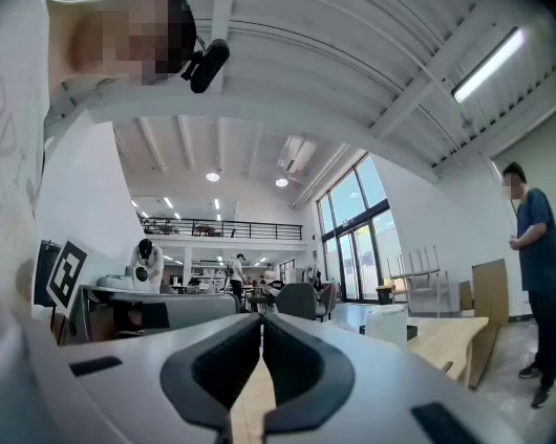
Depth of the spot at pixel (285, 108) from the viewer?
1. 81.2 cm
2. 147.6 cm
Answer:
2
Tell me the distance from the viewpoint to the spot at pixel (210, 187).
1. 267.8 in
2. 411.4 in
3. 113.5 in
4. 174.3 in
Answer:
1
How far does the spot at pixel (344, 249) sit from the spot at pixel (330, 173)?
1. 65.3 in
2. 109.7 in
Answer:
2
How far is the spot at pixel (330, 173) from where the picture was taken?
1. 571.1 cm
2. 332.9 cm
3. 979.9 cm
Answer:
1
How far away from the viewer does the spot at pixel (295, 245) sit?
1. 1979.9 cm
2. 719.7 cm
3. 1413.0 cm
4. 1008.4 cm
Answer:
2
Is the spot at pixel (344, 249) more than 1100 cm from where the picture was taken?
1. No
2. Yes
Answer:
1
